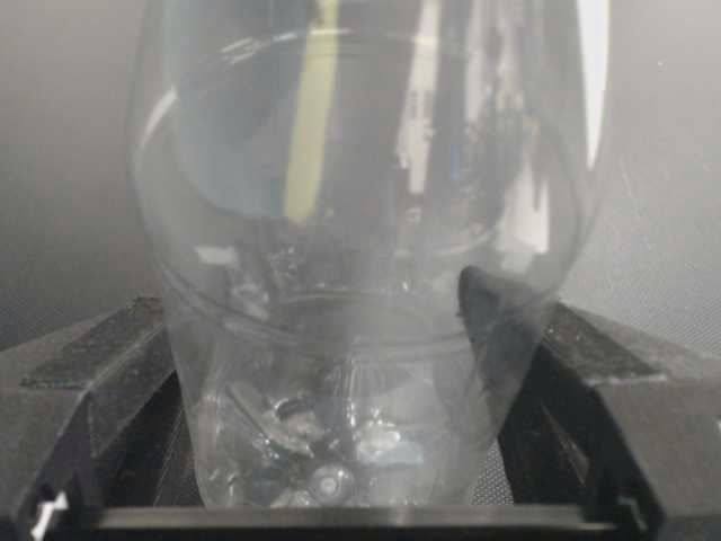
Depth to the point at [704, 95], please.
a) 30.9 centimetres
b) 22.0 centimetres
b) 22.0 centimetres
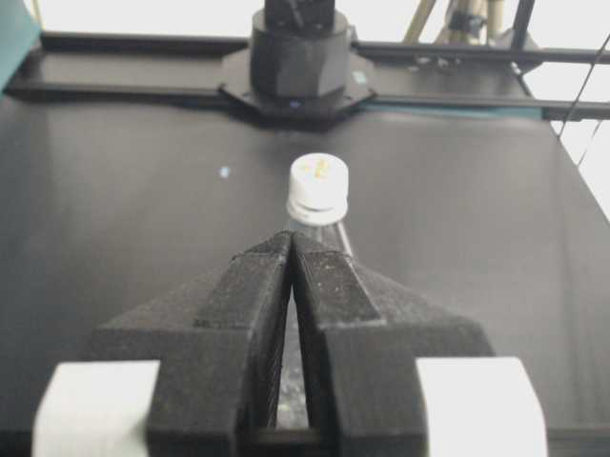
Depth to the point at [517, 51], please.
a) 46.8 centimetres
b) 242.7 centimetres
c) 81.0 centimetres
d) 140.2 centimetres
c) 81.0 centimetres
